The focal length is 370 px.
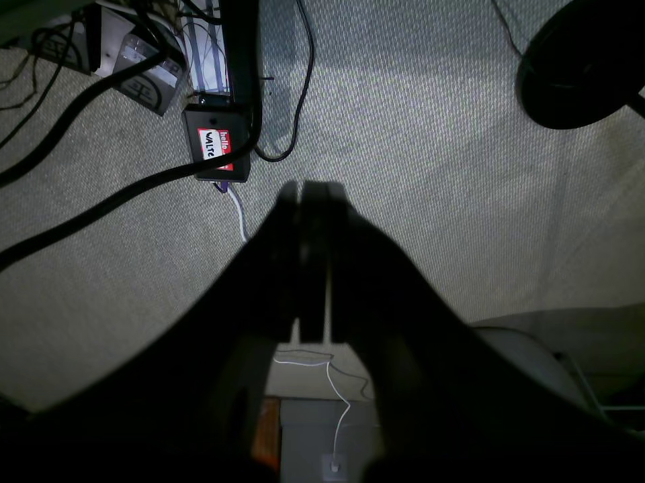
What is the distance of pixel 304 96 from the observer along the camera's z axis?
0.603 m

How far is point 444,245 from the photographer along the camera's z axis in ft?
2.712

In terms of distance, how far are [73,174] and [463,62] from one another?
2.347 feet

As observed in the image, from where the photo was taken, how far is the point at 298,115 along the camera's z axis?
623 millimetres

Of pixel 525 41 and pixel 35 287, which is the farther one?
pixel 35 287

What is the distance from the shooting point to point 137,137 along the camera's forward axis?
0.643 m

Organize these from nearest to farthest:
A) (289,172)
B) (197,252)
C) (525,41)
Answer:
(525,41) → (289,172) → (197,252)

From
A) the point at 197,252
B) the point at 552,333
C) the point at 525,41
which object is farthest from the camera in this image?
the point at 552,333

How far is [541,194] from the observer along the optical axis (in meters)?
0.742

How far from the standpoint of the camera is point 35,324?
3.185 feet

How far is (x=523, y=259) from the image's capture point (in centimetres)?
86.4

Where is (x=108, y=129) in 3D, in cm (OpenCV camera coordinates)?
(-37.0, -19.4, 63.2)

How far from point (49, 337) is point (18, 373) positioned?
255mm

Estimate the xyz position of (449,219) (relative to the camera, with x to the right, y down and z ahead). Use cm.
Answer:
(26.6, -4.6, 77.7)

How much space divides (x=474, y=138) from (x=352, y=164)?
0.220 metres

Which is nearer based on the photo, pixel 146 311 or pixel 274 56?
pixel 274 56

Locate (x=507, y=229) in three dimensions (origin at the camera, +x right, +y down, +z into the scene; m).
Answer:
(0.400, -0.027, 0.799)

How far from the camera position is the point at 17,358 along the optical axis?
107.0 centimetres

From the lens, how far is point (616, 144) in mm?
675

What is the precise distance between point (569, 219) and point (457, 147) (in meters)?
0.329

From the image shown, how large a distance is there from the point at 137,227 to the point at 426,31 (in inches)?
25.66

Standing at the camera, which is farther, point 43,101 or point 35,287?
point 35,287

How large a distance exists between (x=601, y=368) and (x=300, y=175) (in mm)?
1214
